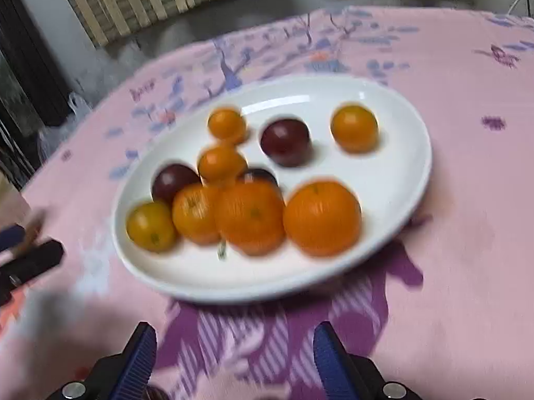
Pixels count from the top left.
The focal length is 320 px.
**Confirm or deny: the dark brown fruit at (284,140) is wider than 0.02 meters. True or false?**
True.

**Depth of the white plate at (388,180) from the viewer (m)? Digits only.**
0.200

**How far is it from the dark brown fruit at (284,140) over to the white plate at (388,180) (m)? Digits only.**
0.083

